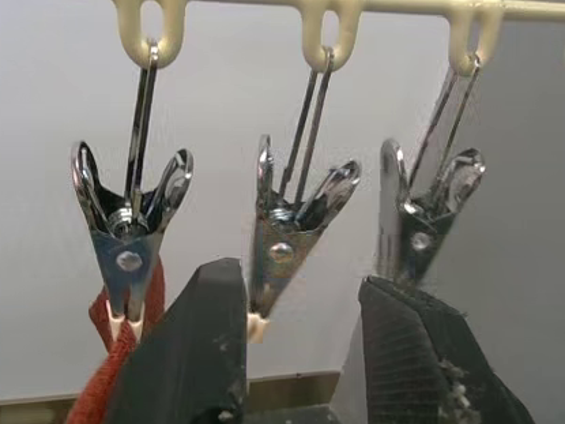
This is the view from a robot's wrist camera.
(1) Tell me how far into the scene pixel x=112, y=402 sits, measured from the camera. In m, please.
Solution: 0.064 m.
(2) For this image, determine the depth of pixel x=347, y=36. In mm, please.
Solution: 167 mm.
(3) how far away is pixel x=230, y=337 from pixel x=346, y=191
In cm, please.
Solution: 8.0 cm.
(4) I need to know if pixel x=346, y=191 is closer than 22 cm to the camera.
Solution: Yes.
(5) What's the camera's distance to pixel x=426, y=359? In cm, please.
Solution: 7.3 cm.
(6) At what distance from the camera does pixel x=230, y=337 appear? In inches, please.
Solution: 2.9 in.
